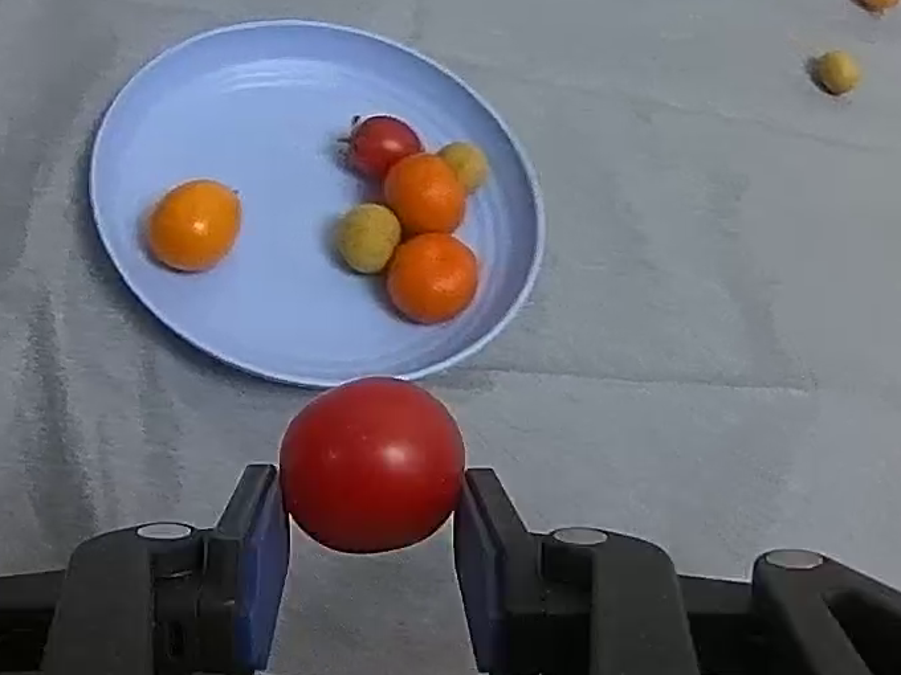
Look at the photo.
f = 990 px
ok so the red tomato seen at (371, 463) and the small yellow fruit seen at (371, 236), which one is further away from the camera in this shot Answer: the small yellow fruit
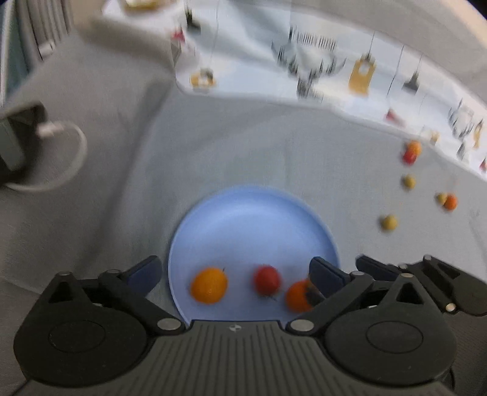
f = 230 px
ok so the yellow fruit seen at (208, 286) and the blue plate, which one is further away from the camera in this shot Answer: the blue plate
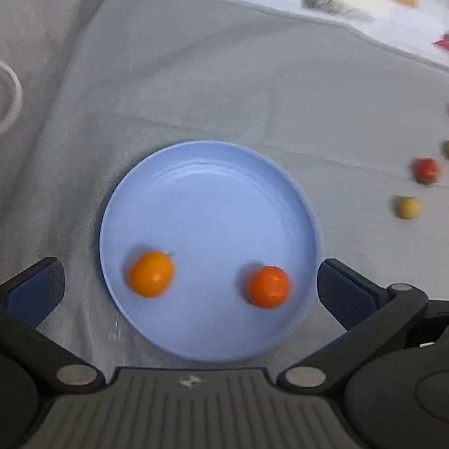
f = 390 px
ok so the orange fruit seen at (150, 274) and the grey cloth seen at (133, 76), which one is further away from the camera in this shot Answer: the grey cloth
